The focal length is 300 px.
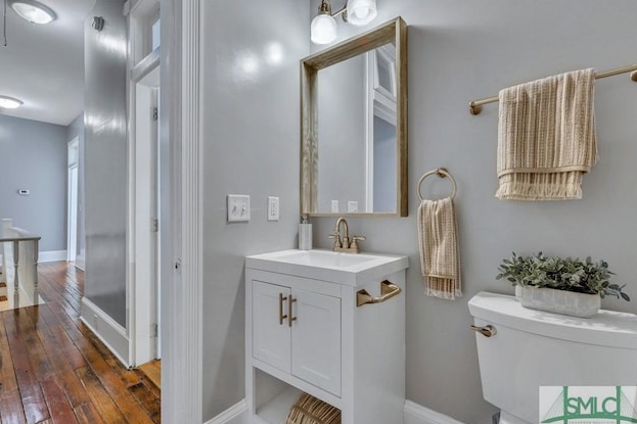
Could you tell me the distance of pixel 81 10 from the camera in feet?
8.48

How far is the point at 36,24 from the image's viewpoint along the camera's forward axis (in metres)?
2.68

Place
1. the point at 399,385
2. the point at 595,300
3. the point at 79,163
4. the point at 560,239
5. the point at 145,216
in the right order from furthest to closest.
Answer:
the point at 79,163 > the point at 145,216 > the point at 399,385 > the point at 560,239 > the point at 595,300

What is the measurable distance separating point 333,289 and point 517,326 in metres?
0.59

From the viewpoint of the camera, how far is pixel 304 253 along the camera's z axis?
154cm

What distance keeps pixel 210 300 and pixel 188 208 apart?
395 millimetres

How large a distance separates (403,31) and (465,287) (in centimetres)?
116

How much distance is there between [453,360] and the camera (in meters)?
1.24

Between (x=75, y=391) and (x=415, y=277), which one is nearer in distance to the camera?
(x=415, y=277)

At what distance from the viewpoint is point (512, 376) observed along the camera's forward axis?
949 mm

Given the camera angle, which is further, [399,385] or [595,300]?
[399,385]

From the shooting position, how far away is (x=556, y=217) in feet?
3.43

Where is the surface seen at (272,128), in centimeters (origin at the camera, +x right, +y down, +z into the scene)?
(-23, -43, 151)

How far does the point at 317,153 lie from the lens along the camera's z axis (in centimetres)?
168

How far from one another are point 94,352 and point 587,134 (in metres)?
3.00

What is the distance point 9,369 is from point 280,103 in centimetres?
239

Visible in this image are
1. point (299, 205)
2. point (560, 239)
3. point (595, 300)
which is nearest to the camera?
point (595, 300)

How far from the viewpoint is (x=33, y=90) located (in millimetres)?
4231

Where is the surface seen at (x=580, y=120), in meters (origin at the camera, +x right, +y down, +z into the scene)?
(0.81, -0.28, 0.93)

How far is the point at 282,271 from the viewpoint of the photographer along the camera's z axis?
1.21 meters

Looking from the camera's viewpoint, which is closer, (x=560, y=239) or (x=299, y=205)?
(x=560, y=239)

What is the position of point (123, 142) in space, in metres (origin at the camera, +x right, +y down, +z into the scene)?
(-1.39, -0.49, 2.10)

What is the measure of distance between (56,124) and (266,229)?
270 inches
